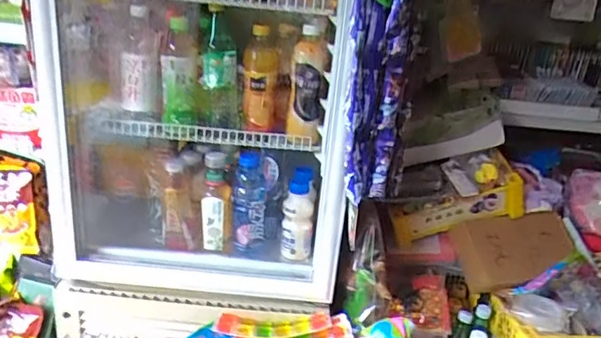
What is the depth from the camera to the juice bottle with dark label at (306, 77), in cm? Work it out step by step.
Edge pixels: (309, 24), (298, 141)
Actual size across the line of sight ~ 21.7 cm
Size in pixels = sqrt((309 - 298)**2 + (141 - 24)**2) = 118 px
Focal length ~ 520 px
Distance from the camera = focal length * actual size / size in pixels = 520 * 21.7 / 118 = 95.6 cm
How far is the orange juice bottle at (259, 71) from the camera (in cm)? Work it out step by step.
Edge pixels: (263, 24), (255, 131)
Actual size across the line of sight ~ 20.3 cm
Size in pixels = sqrt((263 - 255)**2 + (131 - 24)**2) = 107 px
Distance from the camera = focal length * actual size / size in pixels = 520 * 20.3 / 107 = 98.7 cm
